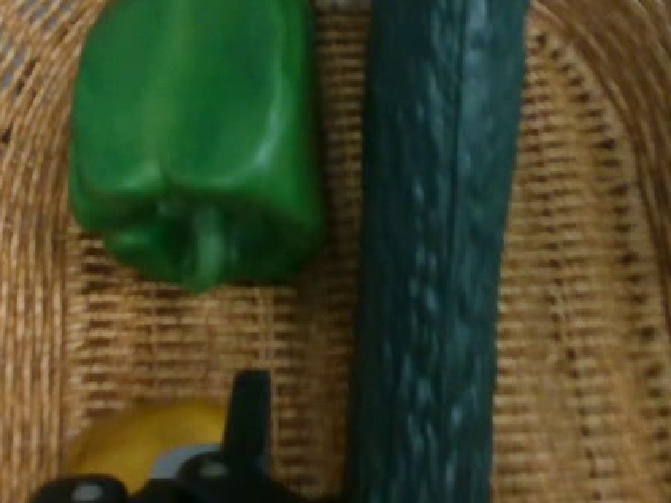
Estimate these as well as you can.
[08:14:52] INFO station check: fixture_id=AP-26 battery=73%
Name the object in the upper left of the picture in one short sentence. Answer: It is a green bell pepper.
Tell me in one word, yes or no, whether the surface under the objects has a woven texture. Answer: Yes
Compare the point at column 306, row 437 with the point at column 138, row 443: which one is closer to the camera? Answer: The point at column 138, row 443.
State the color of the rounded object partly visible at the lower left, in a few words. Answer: Yellow-orange
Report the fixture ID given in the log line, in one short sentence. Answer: The fixture ID is AP-26.
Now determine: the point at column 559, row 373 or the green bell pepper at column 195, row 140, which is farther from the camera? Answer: The point at column 559, row 373.
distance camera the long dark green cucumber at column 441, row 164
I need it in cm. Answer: 21.4 cm.
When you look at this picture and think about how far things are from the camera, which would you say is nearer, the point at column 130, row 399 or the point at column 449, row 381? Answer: The point at column 449, row 381.
